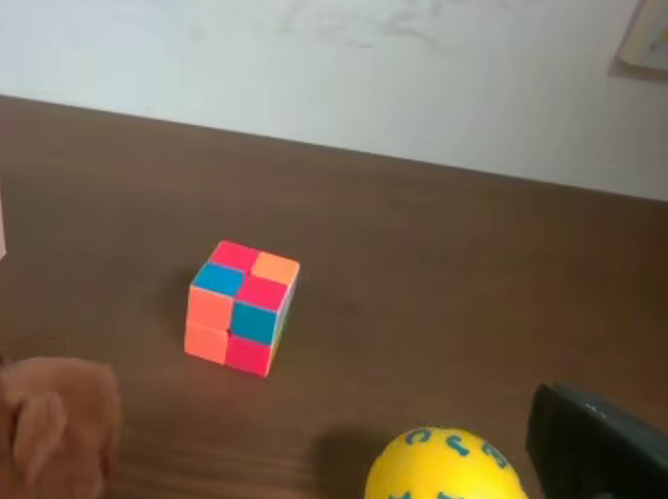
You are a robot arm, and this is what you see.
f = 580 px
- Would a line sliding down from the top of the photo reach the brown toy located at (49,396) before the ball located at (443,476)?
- yes
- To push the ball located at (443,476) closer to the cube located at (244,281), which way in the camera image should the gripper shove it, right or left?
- left
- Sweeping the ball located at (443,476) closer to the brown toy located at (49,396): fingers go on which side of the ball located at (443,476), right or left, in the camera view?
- right
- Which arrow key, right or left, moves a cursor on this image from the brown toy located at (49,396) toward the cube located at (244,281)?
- right
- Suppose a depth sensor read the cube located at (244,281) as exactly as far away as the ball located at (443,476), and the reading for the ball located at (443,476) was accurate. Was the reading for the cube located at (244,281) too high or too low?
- too low
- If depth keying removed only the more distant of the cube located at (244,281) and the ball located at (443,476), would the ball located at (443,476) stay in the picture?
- yes
